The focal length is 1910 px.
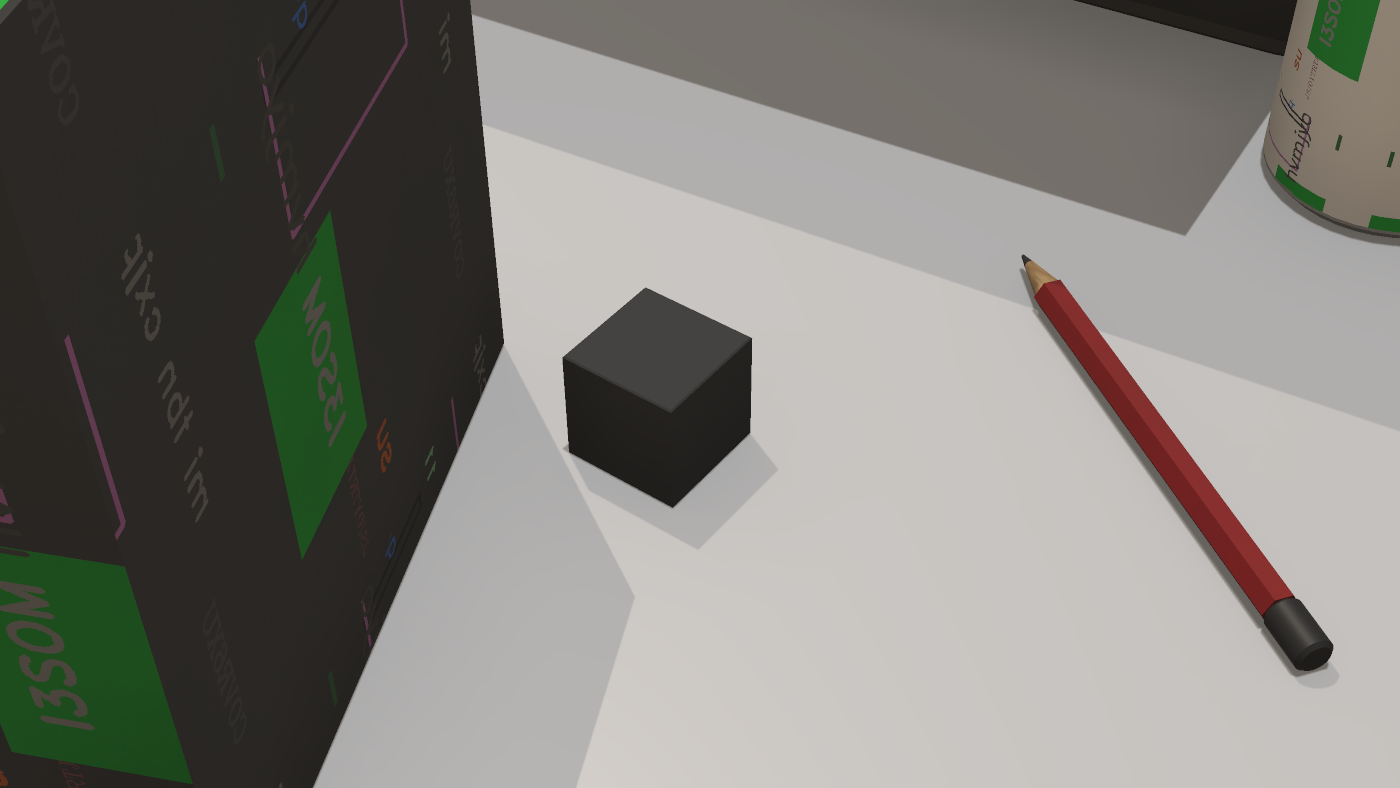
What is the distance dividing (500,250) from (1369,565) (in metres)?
0.236

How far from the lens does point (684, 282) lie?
1.664ft

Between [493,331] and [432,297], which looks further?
[493,331]

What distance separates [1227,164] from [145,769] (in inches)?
13.93

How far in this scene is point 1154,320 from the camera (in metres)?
0.495

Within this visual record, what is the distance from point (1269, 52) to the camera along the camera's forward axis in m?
0.586

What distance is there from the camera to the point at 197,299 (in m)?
0.301

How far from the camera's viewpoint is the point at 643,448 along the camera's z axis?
0.440 meters

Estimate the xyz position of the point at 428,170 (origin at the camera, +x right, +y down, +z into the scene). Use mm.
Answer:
(-58, -48, 407)

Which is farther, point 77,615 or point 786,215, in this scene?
point 786,215

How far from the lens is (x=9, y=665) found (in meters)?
0.313

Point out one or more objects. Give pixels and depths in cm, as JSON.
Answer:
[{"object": "pencil", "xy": [1184, 477], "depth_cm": 44.1}]

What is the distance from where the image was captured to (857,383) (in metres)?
0.478

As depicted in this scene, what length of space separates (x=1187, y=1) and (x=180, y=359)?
0.383 m

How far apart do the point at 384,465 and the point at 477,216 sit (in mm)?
73

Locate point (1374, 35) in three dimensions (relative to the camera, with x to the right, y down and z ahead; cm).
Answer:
(17.0, -9.1, 48.1)

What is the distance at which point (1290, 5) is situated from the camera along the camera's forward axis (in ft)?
1.827

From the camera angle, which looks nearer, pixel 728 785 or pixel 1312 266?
pixel 728 785
